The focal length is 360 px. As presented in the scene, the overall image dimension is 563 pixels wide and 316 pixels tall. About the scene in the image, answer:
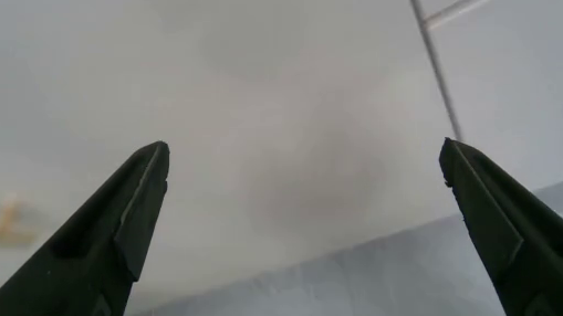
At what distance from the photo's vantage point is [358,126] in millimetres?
254

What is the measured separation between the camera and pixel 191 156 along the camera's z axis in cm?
25.9

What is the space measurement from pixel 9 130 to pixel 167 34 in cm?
12.3

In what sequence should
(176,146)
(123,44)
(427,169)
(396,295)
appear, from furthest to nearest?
(396,295) → (427,169) → (176,146) → (123,44)

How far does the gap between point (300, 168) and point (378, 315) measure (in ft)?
1.715

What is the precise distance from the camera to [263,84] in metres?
0.203

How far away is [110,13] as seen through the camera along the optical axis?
0.152 metres

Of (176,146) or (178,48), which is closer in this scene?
(178,48)

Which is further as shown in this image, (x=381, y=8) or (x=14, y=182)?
(x=14, y=182)

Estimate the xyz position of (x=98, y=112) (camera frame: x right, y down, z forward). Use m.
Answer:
(-0.105, -0.026, 0.205)

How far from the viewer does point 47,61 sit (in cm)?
16.9

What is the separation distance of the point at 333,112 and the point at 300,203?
154 millimetres

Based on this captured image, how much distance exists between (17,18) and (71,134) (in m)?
0.086

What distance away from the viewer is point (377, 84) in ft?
0.709

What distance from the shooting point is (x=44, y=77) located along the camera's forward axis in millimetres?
178

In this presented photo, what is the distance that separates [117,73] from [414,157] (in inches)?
9.30

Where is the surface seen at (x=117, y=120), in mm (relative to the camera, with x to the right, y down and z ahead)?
(-98, -22, 214)

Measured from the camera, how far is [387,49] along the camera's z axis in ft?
0.629

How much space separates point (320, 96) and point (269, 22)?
0.065 meters

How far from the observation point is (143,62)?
0.583 feet

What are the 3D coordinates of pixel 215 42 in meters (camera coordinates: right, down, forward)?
(-0.032, -0.056, 0.173)

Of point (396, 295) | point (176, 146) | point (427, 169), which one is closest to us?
point (176, 146)

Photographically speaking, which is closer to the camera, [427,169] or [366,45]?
[366,45]
